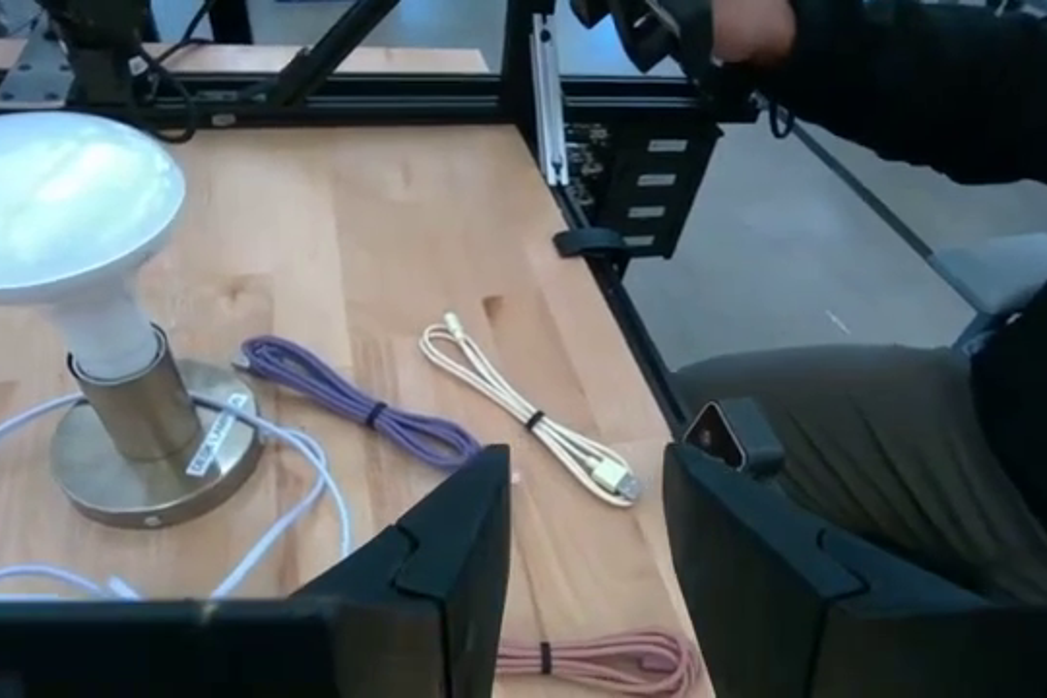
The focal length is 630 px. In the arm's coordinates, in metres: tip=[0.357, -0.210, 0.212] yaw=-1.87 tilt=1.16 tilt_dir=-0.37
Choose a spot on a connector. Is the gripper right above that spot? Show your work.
Connector: pixel (613, 477)
Where the gripper would land: below the picture
Error right in the picture ≈ 0.070 m
Error up in the picture ≈ 0.142 m
Picture right, in the arm's axes = (cos(yaw), sin(yaw)) = (cos(-1.87), sin(-1.87)) = (-0.295, -0.956)
Picture up, in the arm's axes = (-sin(yaw), cos(yaw)) = (0.956, -0.295)
Move = error right × picture right + error up × picture up = 0.070 × (-0.295, -0.956) + 0.142 × (0.956, -0.295) = (0.115, -0.109) m
Goal = tip + move = (0.357, -0.210) + (0.115, -0.109) = (0.472, -0.319) m
Distance to move = √(0.115² + (-0.109)²) = 0.158 m
Lined up (within 0.02 m)? 0.158 ≥ 0.02, so no
